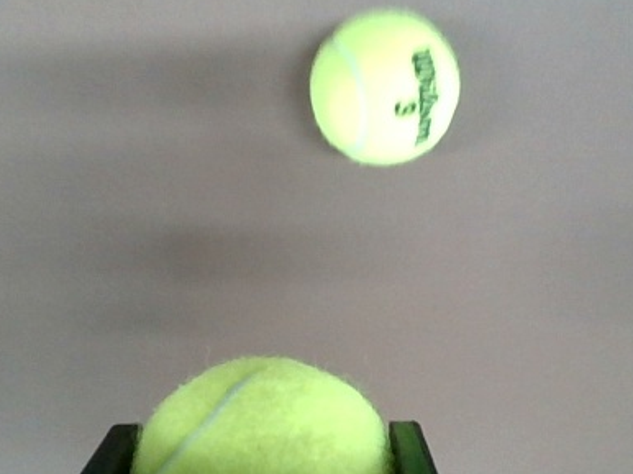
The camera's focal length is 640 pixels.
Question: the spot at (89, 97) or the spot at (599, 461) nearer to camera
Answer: spot at (89, 97)

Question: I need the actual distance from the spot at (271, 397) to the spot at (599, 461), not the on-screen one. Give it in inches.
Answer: 13.5

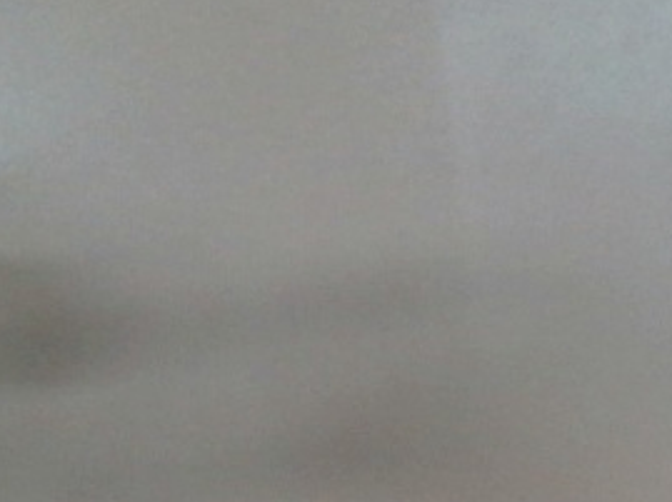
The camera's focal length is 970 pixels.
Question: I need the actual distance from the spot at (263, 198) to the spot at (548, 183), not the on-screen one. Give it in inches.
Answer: 6.8

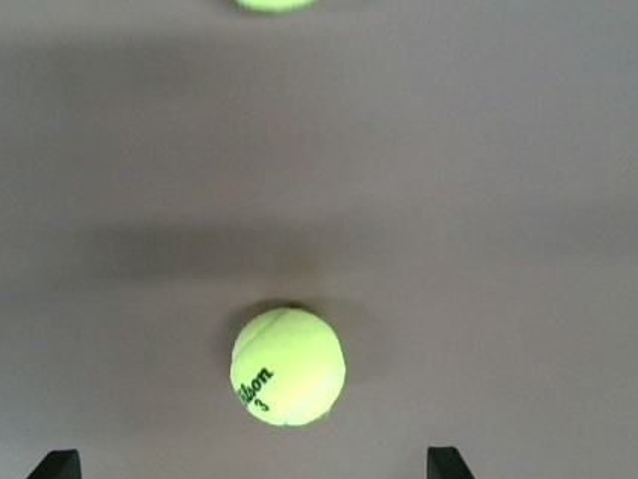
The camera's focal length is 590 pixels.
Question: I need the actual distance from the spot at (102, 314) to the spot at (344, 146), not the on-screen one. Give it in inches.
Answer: 7.2

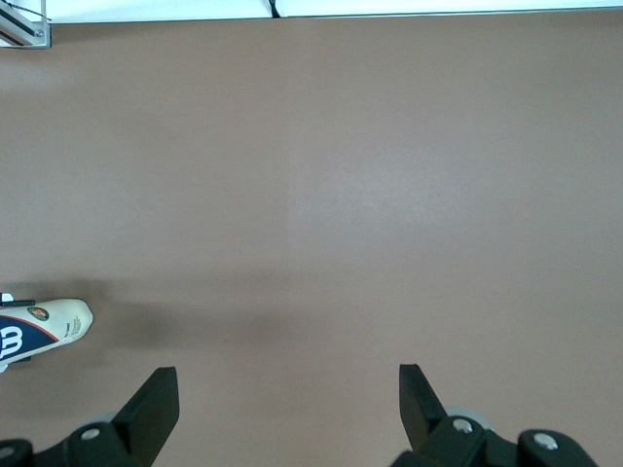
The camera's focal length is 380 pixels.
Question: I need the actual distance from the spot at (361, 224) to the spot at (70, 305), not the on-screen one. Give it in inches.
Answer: 19.1

